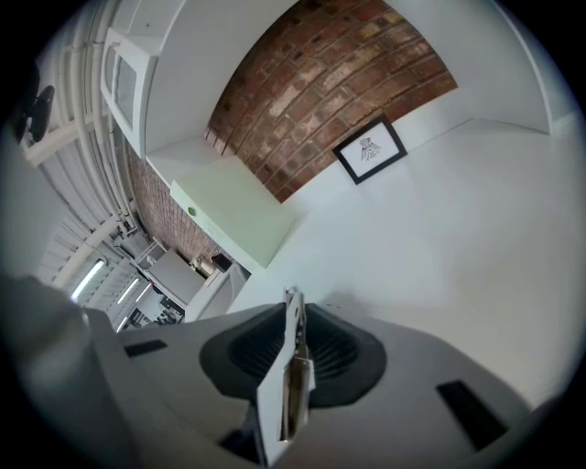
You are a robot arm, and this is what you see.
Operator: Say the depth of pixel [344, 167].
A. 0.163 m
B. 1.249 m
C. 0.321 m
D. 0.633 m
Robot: C
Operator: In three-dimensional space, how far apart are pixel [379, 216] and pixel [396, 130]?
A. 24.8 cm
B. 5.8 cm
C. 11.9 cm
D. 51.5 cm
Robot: A
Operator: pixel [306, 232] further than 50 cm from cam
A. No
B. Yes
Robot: A
